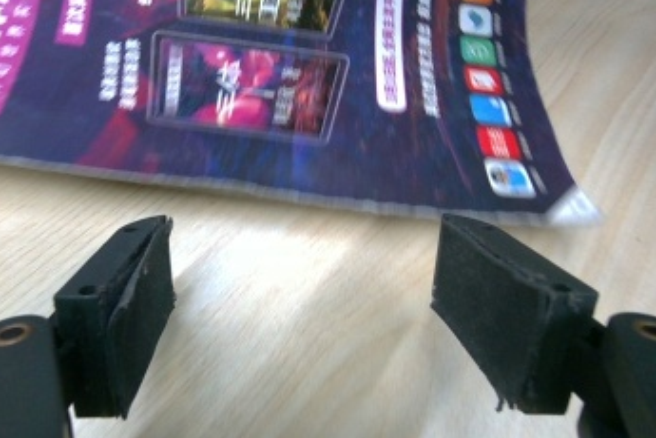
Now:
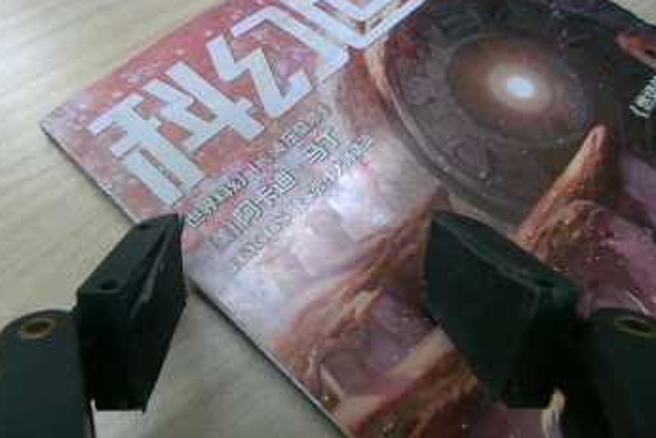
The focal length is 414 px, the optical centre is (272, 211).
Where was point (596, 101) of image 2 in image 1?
out of view
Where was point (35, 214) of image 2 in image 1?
out of view
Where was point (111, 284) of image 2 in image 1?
on the gripper
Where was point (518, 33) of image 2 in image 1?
out of view
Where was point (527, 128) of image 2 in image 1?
out of view
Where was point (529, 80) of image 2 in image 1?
out of view
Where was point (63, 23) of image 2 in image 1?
out of view
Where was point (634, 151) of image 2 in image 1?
out of view
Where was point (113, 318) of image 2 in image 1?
on the gripper
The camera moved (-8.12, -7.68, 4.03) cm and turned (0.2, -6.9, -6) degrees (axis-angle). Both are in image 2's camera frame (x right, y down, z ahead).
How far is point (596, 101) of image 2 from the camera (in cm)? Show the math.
Match in image 1: out of view, so can't triangulate
Depth by eye ≈ 13.5 cm
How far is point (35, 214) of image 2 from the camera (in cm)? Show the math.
Match in image 1: out of view, so can't triangulate
Depth by eye ≈ 12.4 cm
